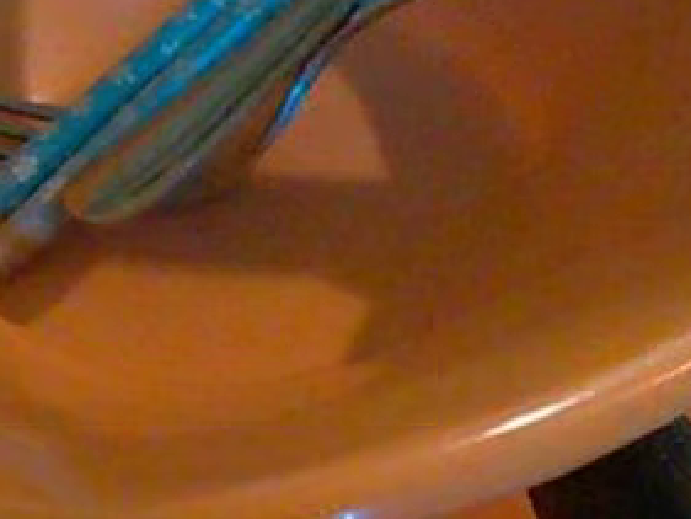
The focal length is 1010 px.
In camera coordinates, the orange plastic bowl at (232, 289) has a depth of 5.5 in.
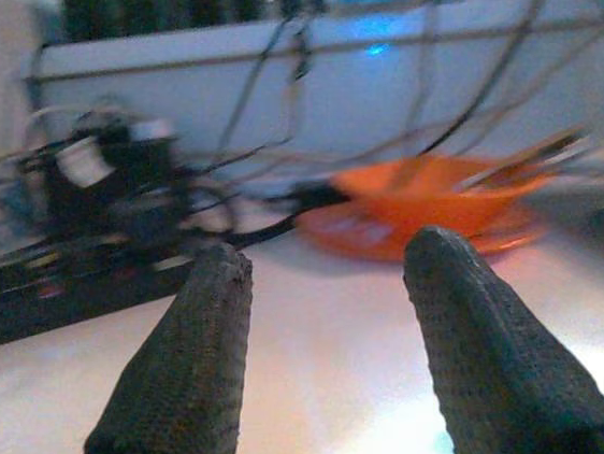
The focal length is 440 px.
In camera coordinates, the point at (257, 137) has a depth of 23.3 in.
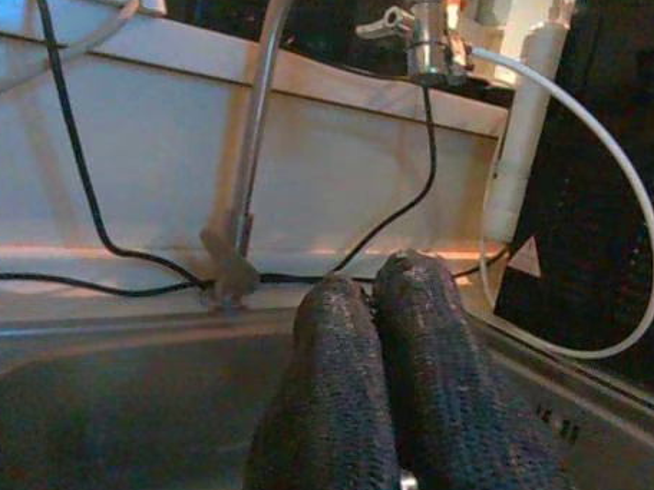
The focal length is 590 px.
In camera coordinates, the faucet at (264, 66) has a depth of 18.6 in.
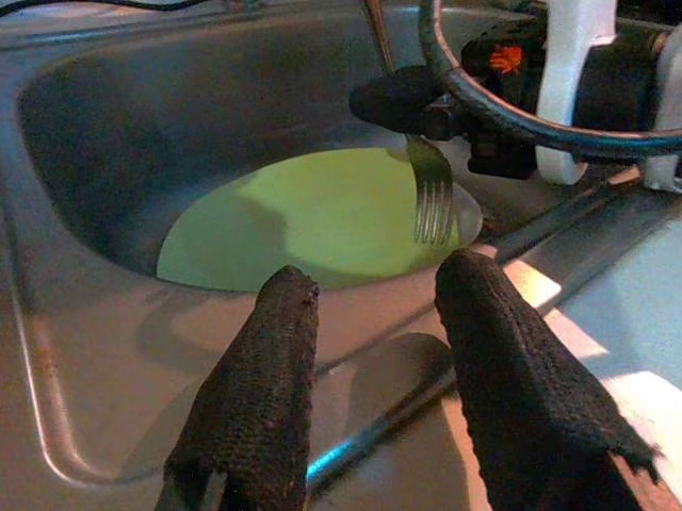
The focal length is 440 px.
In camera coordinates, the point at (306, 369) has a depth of 3.0 in.
